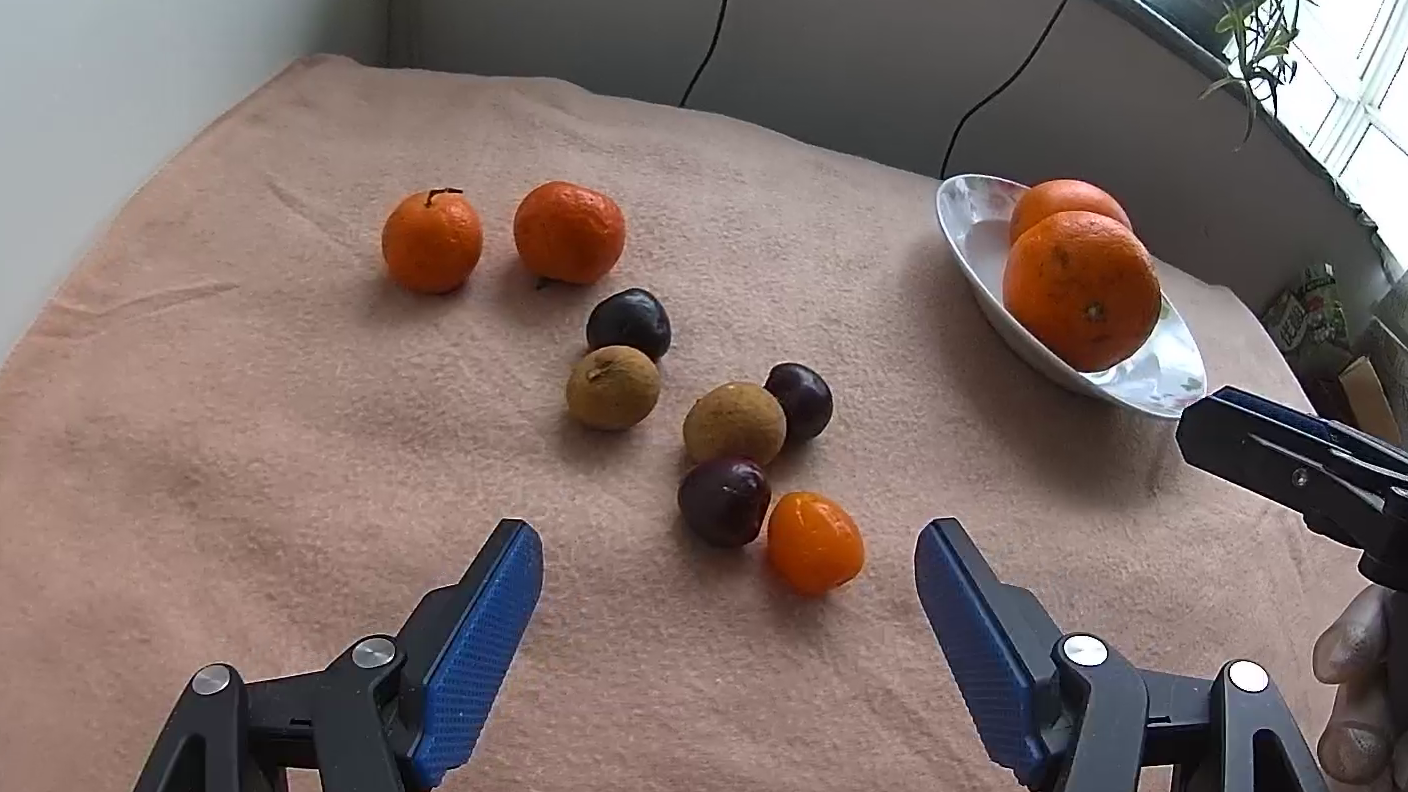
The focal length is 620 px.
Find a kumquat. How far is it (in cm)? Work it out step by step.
Position in the image: (814, 543)
Endpoints: (768, 563), (853, 520)
Size in pixels = √((853 − 768)² + (563 − 520)²) = 95 px
Real size ≈ 2.5 cm
Depth = focal length × real size / size in pixels = 620 × 2.5 / 95 = 16.3 cm
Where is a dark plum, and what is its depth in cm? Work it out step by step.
Position in the image: (724, 500)
Endpoints: (678, 504), (769, 504)
Size in pixels = 769 − 678 = 91 px
Real size ≈ 2.4 cm
Depth = focal length × real size / size in pixels = 620 × 2.4 / 91 = 16.4 cm
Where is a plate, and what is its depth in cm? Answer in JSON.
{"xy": [971, 221], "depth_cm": 30.5}
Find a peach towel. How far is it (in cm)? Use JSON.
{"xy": [240, 500], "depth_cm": 12.4}
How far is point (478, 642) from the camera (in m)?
0.081
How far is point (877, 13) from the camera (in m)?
0.415
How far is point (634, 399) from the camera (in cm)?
17.3
